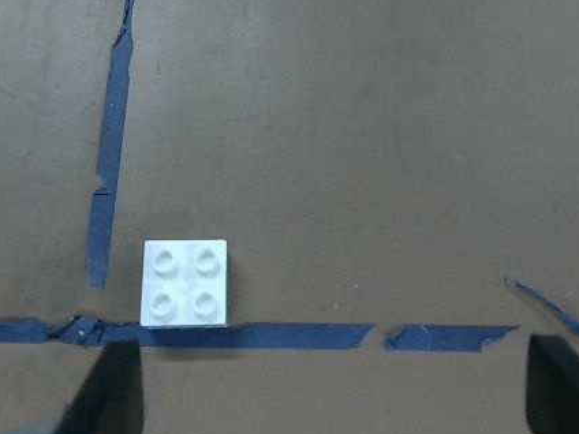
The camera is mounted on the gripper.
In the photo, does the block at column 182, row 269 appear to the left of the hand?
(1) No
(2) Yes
2
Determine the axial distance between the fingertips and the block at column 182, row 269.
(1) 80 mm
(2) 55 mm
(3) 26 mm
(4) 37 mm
1
